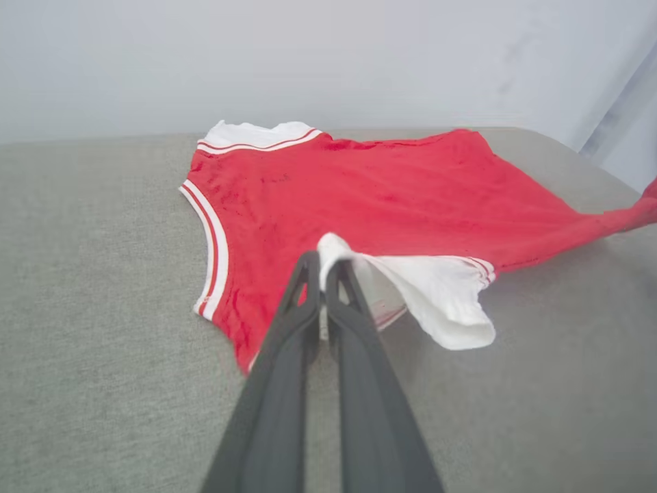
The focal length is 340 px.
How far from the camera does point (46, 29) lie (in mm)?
462

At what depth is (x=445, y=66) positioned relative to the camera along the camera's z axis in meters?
0.717

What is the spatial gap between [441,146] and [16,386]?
0.507 m

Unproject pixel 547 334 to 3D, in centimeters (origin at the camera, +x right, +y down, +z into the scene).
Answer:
(19.0, 7.6, 28.4)

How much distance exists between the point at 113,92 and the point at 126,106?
2.9 centimetres

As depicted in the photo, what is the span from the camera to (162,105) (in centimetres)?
58.3

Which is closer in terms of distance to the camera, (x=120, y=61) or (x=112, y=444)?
(x=112, y=444)

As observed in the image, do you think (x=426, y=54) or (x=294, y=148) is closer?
(x=294, y=148)

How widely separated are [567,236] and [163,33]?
24.38 inches

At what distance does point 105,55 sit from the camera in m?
0.508

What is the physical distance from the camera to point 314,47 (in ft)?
1.966

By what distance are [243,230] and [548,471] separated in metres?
0.288

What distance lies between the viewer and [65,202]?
30.5cm

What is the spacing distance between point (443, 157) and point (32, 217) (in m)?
0.460

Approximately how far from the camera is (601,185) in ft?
1.608

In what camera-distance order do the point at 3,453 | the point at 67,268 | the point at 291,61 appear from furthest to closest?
the point at 291,61, the point at 67,268, the point at 3,453

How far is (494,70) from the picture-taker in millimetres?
771

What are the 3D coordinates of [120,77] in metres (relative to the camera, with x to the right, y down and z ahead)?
(-0.335, -0.272, 0.535)

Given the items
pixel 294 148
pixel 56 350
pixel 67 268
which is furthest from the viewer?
pixel 294 148

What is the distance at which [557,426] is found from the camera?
0.778 ft

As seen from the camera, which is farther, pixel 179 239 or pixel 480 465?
pixel 179 239

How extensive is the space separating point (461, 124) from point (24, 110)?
891mm

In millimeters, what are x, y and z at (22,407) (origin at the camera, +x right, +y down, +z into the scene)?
(-171, 90, 187)
